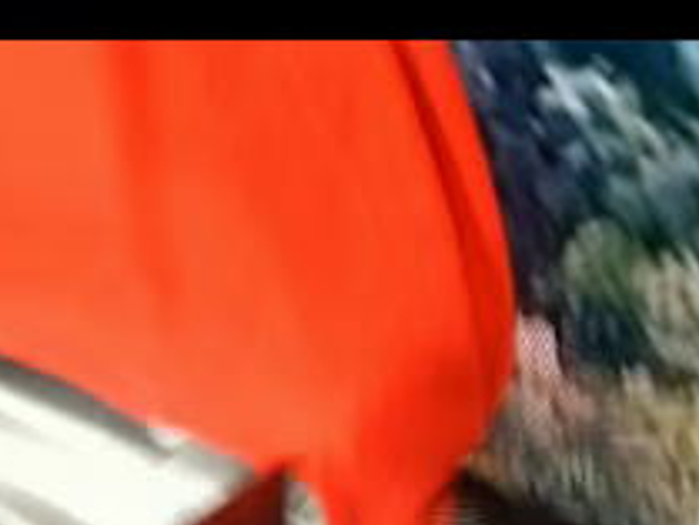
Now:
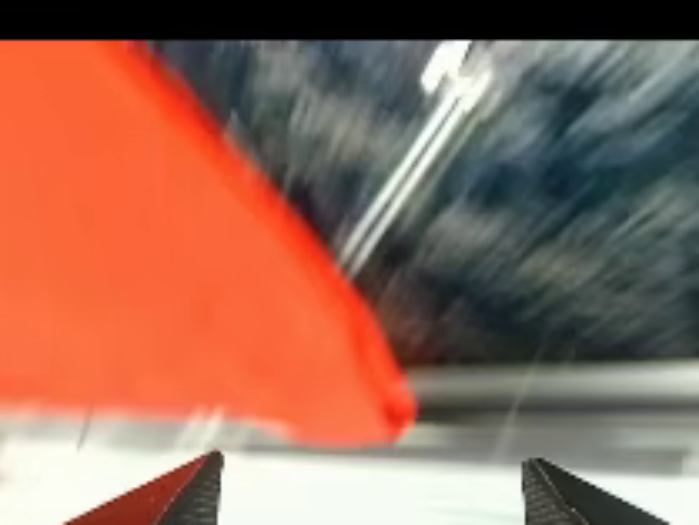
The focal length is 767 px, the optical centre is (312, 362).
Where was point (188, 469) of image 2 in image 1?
on the gripper
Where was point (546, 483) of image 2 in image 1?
on the gripper
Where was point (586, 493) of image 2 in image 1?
on the gripper
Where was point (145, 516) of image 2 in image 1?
on the gripper
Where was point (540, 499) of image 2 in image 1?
on the gripper
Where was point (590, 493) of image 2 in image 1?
on the gripper
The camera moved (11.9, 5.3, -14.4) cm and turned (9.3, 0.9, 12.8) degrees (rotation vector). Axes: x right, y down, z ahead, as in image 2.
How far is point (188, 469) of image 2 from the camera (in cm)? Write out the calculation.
In image 1: it moves with the camera, so can't triangulate
Depth by eye ≈ 15.3 cm
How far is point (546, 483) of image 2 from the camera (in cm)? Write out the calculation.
In image 1: it moves with the camera, so can't triangulate
Depth by eye ≈ 14.9 cm
